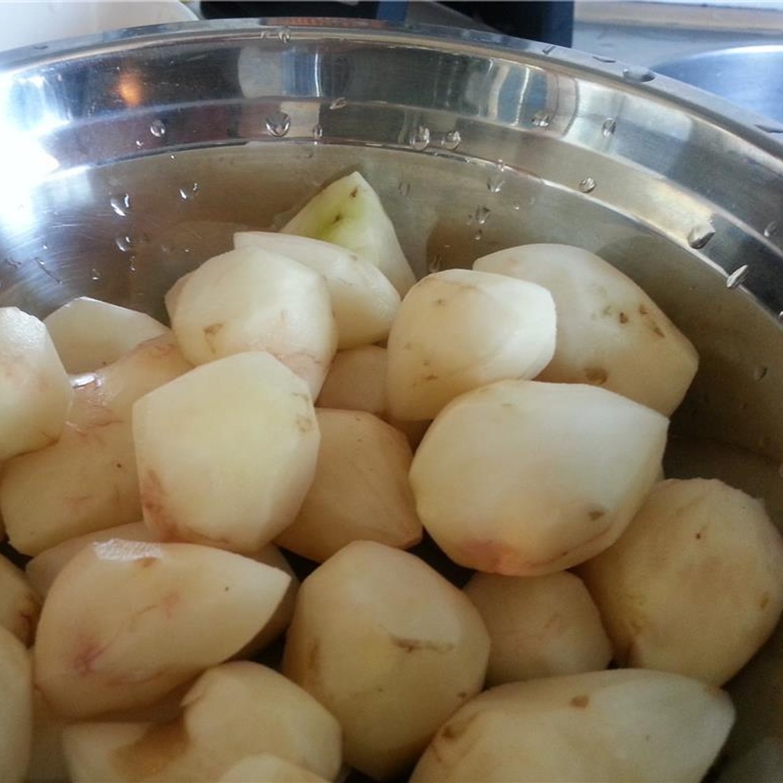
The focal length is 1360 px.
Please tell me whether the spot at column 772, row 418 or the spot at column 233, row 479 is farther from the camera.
The spot at column 772, row 418.
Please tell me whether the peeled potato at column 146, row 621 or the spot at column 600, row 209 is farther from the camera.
The spot at column 600, row 209.
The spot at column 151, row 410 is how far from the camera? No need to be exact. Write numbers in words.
Three hundred eighty-seven millimetres.
